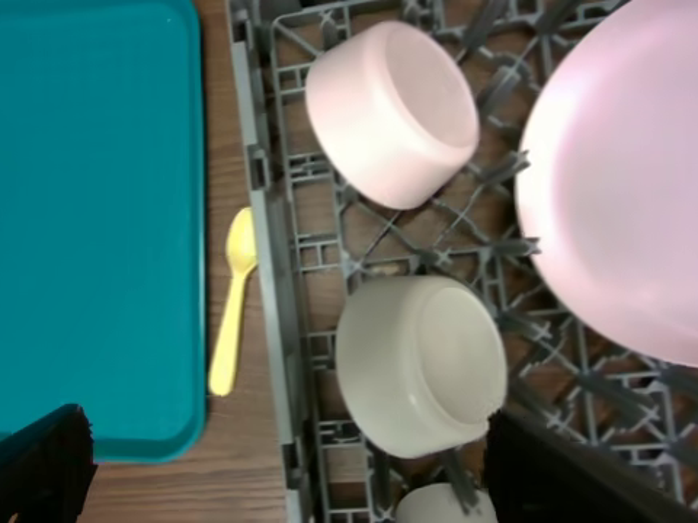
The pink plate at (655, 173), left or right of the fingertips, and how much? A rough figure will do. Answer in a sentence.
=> That's 20 cm right.
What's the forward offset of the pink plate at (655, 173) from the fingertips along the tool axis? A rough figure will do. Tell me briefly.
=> 18 cm ahead.
